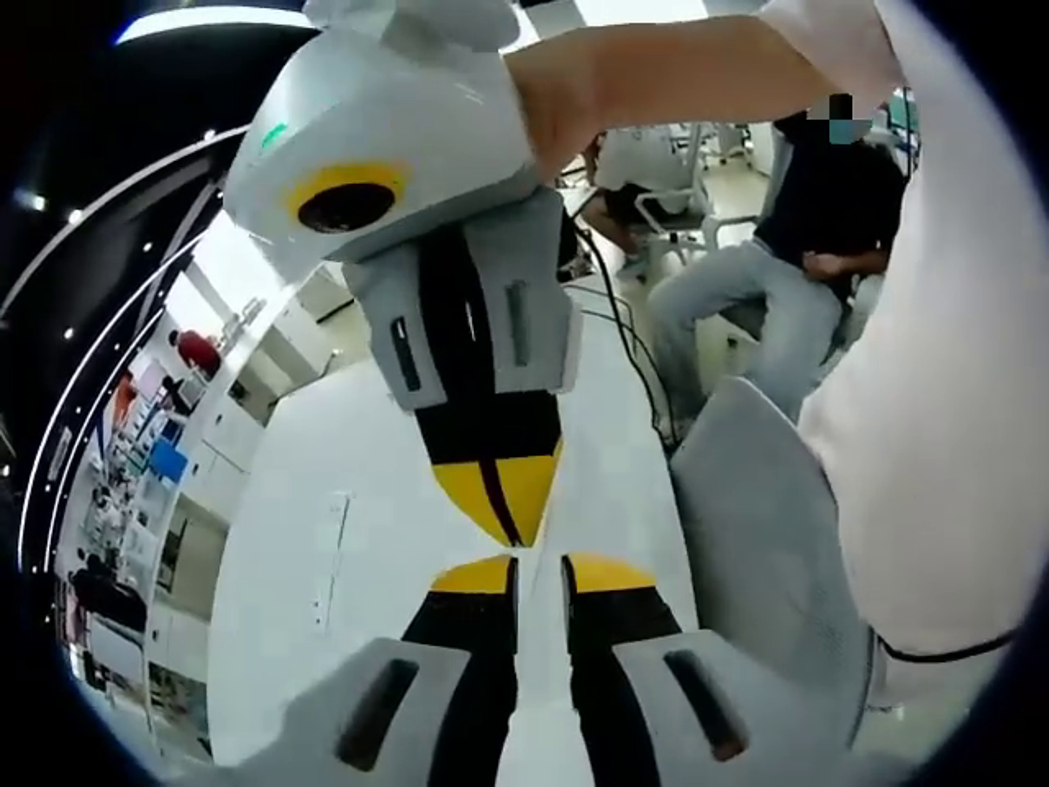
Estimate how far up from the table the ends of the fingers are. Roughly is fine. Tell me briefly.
The tips are 0.30 meters up.
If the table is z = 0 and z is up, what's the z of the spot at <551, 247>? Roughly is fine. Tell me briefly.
Its height is 0.37 meters.
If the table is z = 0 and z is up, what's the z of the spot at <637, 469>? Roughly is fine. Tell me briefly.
It's 0.00 meters up.
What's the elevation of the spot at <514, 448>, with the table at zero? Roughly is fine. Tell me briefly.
It's 0.32 meters up.
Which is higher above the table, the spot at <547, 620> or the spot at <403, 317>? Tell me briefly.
The spot at <403, 317> is higher.
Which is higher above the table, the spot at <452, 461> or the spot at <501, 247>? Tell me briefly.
It's the spot at <501, 247>.
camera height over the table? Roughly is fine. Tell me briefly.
The camera is at 0.41 meters.
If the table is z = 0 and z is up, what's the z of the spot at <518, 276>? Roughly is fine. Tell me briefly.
It's 0.37 meters up.
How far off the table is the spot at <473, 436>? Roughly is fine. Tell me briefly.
Its height is 0.33 meters.
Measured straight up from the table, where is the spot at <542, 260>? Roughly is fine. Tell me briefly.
It's 0.37 meters up.
